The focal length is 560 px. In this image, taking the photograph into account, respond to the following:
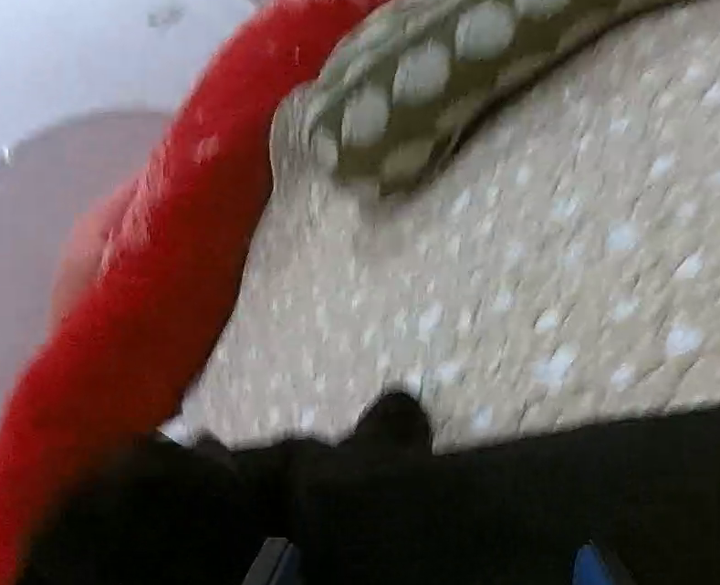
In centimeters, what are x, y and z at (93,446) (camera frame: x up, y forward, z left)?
(-14.6, 52.7, 28.2)

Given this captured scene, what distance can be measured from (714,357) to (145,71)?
6.842 feet

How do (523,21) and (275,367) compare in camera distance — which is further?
(275,367)

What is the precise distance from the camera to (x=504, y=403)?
0.203m

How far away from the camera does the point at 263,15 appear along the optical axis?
2.498 ft

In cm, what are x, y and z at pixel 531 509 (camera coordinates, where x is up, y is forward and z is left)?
(-5.9, 14.2, -4.7)

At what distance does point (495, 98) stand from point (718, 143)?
0.234 m

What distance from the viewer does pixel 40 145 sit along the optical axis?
1.527 meters

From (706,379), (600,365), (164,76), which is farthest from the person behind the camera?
(164,76)

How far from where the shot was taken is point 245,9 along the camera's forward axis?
2.196 m

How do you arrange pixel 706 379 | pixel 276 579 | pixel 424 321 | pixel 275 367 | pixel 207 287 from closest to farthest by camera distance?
pixel 276 579
pixel 706 379
pixel 424 321
pixel 275 367
pixel 207 287

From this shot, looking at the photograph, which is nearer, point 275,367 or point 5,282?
point 275,367

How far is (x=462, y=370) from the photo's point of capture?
239mm

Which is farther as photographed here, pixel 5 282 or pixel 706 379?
pixel 5 282

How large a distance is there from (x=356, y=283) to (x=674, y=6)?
0.955 feet

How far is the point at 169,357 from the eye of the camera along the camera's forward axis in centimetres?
58.7

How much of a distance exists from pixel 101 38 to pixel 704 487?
2199 millimetres

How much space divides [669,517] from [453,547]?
66mm

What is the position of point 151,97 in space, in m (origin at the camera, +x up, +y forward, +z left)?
(0.708, 1.810, 0.735)

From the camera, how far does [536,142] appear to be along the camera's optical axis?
31.9 centimetres

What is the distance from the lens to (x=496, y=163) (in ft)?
1.114

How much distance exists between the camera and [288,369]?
40.7 cm

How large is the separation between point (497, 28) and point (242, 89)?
0.428 meters
